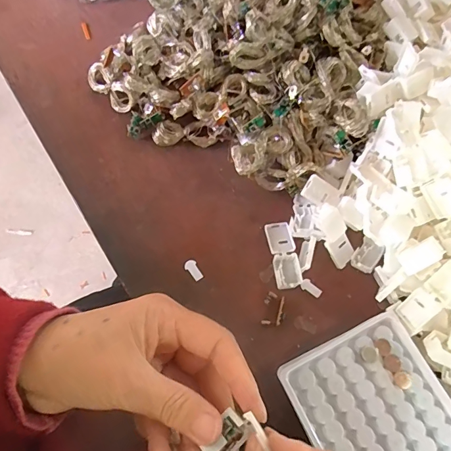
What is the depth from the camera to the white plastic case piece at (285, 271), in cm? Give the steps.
Edges: (284, 253), (290, 289)
Real size parallel to the image plane ~ 2.8 cm
Size in the image = sqrt((290 - 284)**2 + (289 - 253)**2) = 36 px
Focal length ~ 400 px
Distance from the camera = focal length * real size / size in the image = 400 * 2.8 / 36 = 31.1 cm
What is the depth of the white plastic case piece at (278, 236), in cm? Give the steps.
Edges: (275, 223), (284, 254)
Real size parallel to the image plane ~ 2.6 cm
Size in the image = sqrt((284 - 275)**2 + (254 - 223)**2) = 32 px
Distance from the camera = focal length * real size / size in the image = 400 * 2.6 / 32 = 32.5 cm
